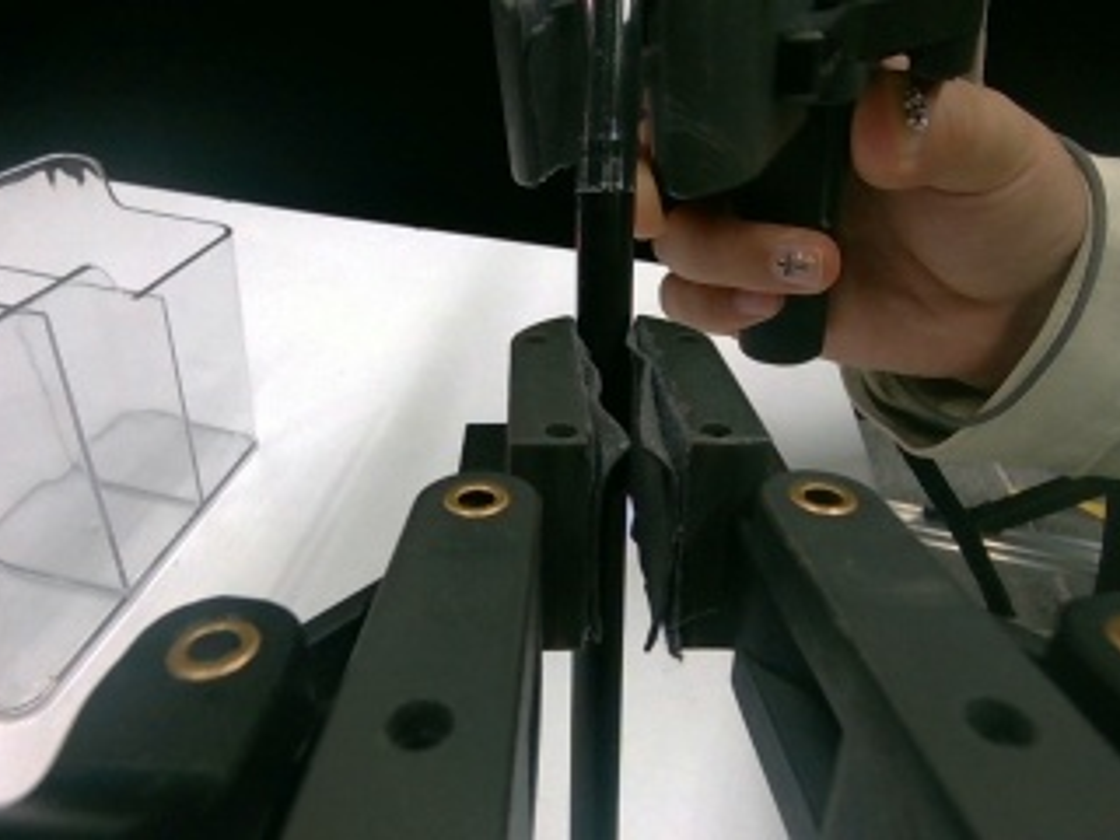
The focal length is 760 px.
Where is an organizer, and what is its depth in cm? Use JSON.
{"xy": [36, 407], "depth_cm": 17.5}
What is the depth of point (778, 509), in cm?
7.2
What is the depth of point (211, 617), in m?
0.06
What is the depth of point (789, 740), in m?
0.07
